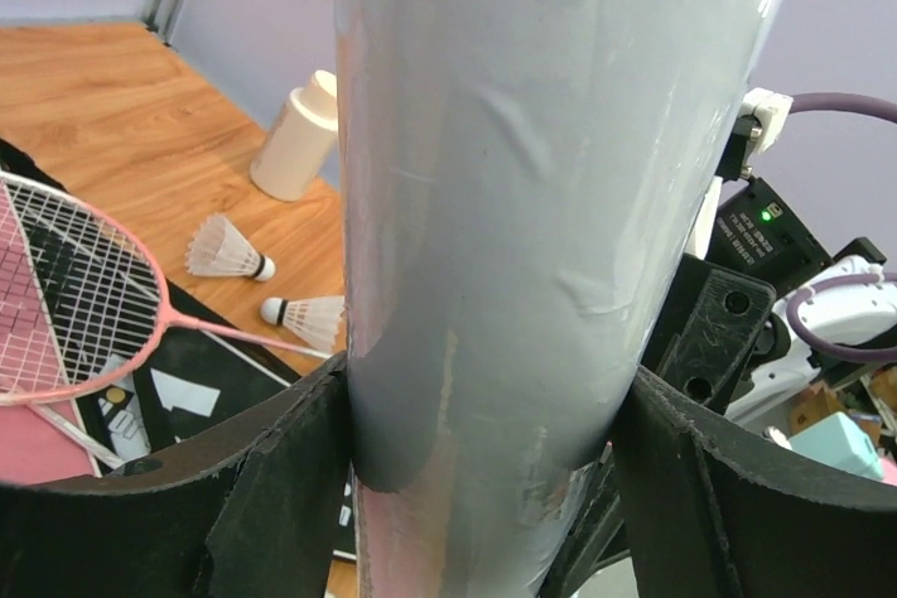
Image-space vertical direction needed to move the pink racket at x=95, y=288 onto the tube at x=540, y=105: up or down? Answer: up
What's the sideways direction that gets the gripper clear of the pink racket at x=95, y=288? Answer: right
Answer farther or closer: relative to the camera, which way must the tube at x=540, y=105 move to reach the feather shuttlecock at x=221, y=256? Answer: farther
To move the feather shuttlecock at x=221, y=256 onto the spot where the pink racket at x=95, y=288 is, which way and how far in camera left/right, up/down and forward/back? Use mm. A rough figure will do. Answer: 52 mm left, 32 mm down, 95 mm back
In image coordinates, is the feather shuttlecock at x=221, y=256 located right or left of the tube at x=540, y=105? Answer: left
